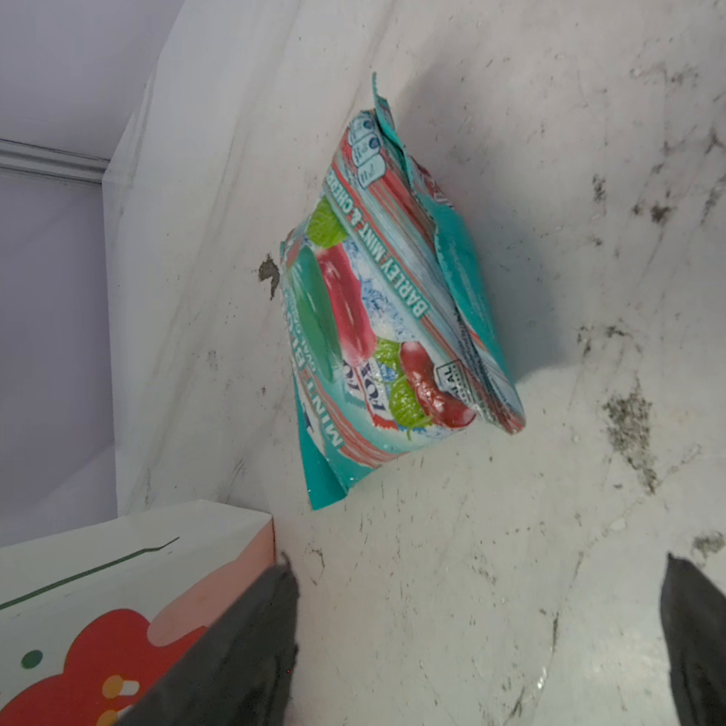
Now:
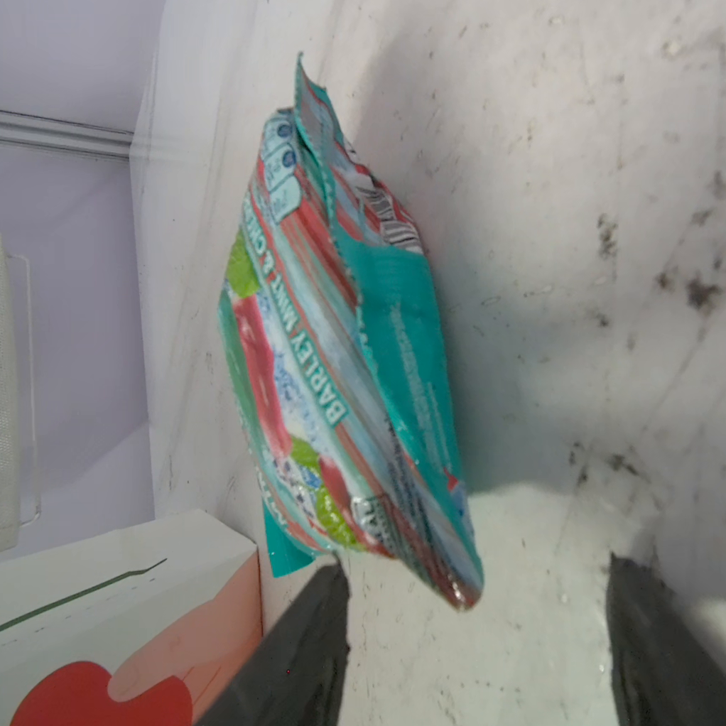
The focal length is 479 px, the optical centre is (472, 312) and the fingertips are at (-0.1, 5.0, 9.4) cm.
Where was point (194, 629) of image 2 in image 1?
[219, 585]
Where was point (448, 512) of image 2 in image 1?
[502, 367]
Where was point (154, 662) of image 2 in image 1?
[186, 613]
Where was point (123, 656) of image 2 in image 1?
[158, 607]
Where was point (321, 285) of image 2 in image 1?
[404, 225]
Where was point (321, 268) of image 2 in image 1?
[403, 214]
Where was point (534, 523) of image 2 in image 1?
[552, 394]
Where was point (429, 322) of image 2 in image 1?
[472, 260]
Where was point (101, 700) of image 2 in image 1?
[142, 644]
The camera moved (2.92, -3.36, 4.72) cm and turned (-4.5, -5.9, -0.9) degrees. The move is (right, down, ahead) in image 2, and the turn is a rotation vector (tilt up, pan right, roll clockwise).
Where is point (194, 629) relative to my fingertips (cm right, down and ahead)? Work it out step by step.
In image 1: (219, 585)
Lens distortion: small
With the camera's turn undone = (219, 585) rotated by (4.5, 5.9, 0.9) degrees = (284, 523)
Parallax in y = 523 - 629 = -106 px
Pixels from centre = 523 - 312 = 211 px
Depth = (focal length × move down - pixels from centre × move ahead) / parallax = (479 × (-3.36) - 211 × 4.72) / (-106) = (-1609.44 - 995.92) / (-106) = -2605.36 / (-106) = 24.6 cm
Right of the camera ≈ -14.3 cm
Down from the camera ≈ 15.3 cm
Offset = (right, down, depth) - fingertips = (-14.3, 15.3, 24.6) - (-0.1, 5.0, 9.4) = (-14.2, 10.3, 15.2) cm
Is that point where the fingertips would close? no
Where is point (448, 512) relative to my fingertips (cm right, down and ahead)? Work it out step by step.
In image 1: (502, 367)
Lens distortion: small
With the camera's turn undone = (502, 367) rotated by (4.5, 5.9, 0.9) degrees = (551, 330)
Parallax in y = 330 - 512 = -182 px
Pixels from centre = 330 - 312 = 18 px
Depth = (focal length × move down - pixels from centre × move ahead) / parallax = (479 × (-3.36) - 18 × 4.72) / (-182) = (-1609.44 - 84.96) / (-182) = -1694.4 / (-182) = 9.3 cm
Right of the camera ≈ -0.5 cm
Down from the camera ≈ 3.7 cm
Offset = (right, down, depth) - fingertips = (-0.5, 3.7, 9.3) - (-0.1, 5.0, 9.4) = (-0.4, -1.3, -0.1) cm
Is that point where the fingertips would close? maybe
